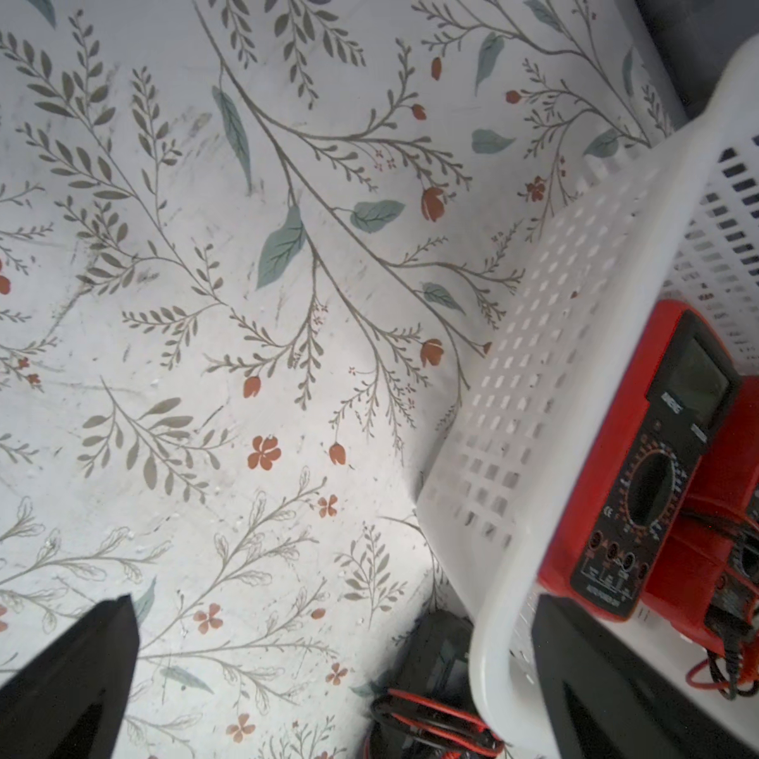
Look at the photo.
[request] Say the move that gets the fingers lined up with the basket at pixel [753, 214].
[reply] Right 0.214 metres, then up 0.061 metres
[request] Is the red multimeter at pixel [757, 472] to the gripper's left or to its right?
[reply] Right
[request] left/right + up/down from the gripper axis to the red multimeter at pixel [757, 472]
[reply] Right 0.278 metres, then down 0.086 metres
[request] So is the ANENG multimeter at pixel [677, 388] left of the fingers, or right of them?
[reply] Right
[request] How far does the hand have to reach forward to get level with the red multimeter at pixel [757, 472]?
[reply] 0.158 metres
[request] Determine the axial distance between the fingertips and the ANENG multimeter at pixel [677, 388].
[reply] 0.170 metres
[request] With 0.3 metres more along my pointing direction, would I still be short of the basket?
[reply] Nope
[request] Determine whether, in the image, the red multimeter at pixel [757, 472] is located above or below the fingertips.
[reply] Above
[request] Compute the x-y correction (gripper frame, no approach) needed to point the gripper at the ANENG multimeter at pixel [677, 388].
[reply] Right 0.216 metres, then down 0.035 metres
